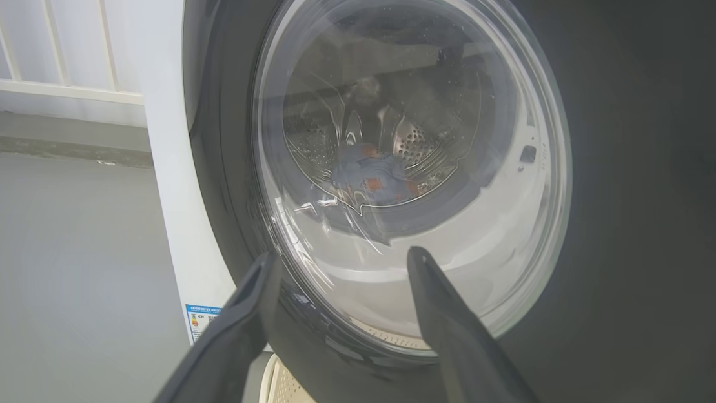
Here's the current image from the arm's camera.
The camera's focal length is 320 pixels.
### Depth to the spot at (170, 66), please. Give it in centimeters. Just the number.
33.3

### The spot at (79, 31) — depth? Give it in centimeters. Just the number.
89.8

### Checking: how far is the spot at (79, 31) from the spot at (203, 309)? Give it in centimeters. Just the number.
98.5

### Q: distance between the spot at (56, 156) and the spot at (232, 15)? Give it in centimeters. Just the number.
119.5

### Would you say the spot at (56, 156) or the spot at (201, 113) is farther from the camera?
spot at (56, 156)

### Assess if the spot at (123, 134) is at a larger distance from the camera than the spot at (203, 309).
yes

